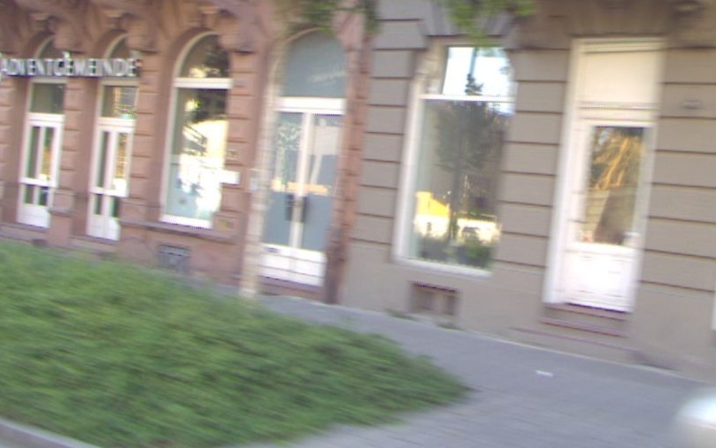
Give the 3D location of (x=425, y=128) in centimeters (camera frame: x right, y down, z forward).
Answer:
(101, -134, 1292)

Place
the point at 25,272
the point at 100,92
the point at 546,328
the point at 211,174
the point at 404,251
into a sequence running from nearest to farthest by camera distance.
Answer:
the point at 25,272 → the point at 546,328 → the point at 404,251 → the point at 211,174 → the point at 100,92

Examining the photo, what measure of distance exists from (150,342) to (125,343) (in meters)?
0.21

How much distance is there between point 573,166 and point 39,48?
39.9 feet

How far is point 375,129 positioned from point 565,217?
10.4ft

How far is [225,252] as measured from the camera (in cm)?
1455

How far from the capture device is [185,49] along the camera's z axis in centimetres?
1599

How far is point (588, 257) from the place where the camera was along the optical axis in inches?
440

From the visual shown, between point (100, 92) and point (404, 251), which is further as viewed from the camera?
point (100, 92)

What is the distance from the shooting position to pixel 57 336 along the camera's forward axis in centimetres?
628

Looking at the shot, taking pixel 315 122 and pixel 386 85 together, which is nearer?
pixel 386 85

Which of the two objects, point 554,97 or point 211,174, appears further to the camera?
point 211,174

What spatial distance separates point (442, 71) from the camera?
12760 mm

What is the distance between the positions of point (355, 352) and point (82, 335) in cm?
202

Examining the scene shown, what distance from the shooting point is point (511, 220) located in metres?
11.4

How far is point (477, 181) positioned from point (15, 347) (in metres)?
9.92

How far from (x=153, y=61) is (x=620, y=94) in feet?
28.1

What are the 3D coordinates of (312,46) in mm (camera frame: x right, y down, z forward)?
(-681, -2713, 14158)

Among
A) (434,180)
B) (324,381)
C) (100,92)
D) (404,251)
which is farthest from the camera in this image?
(100,92)

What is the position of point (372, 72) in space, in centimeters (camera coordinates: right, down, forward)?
(23, -214, 1300)

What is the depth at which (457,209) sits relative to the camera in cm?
1457

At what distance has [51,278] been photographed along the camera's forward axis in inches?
294

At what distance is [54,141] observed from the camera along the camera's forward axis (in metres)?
18.1
